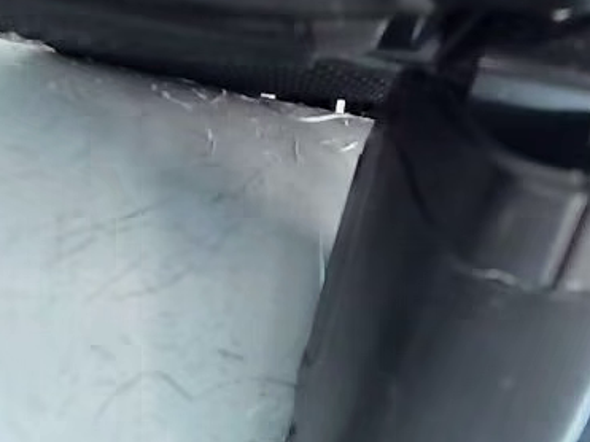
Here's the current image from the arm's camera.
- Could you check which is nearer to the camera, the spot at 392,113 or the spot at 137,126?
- the spot at 392,113
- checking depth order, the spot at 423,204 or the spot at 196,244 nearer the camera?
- the spot at 423,204
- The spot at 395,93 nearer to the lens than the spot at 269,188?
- yes
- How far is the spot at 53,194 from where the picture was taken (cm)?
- 7.7 centimeters
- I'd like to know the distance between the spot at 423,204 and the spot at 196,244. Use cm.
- 4.3 centimeters
